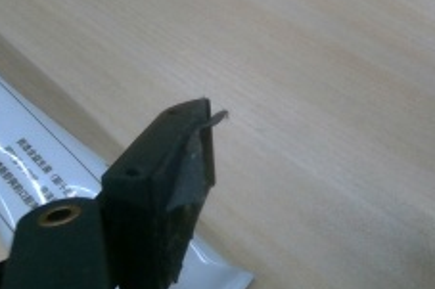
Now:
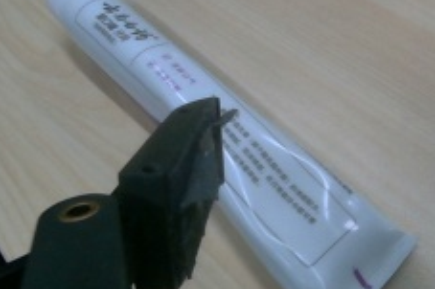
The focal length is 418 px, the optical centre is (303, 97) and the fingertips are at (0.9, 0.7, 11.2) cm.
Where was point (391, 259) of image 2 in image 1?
out of view
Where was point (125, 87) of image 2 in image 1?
out of view
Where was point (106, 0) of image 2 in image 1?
out of view
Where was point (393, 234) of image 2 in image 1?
[227, 271]
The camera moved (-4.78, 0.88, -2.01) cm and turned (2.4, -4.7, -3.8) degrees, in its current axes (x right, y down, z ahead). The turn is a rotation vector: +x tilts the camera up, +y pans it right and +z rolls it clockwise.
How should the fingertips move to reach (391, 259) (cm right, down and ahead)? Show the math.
Match in image 1: out of view, so can't triangulate
Depth ≈ 13.9 cm
Right of the camera = (x − centre x) × depth ÷ focal length = (391 − 303) × 13.9 ÷ 418 = 2.9 cm
Down from the camera = (y − centre y) × depth ÷ focal length = (259 − 97) × 13.9 ÷ 418 = 5.4 cm
Offset = (right, down, depth) − fingertips = (2.9, 5.4, 13.9) − (0.9, 0.7, 11.2) = (2.0, 4.7, 2.7) cm
Between the fingers? no
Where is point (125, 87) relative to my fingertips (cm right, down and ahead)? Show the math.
Match in image 1: out of view, so can't triangulate
Depth ≈ 17.6 cm
Right of the camera = (x − centre x) × depth ÷ focal length = (125 − 303) × 17.6 ÷ 418 = -7.5 cm
Down from the camera = (y − centre y) × depth ÷ focal length = (87 − 97) × 17.6 ÷ 418 = -0.4 cm
Offset = (right, down, depth) − fingertips = (-7.5, -0.4, 17.6) − (0.9, 0.7, 11.2) = (-8.4, -1.1, 6.4) cm
Between the fingers? no
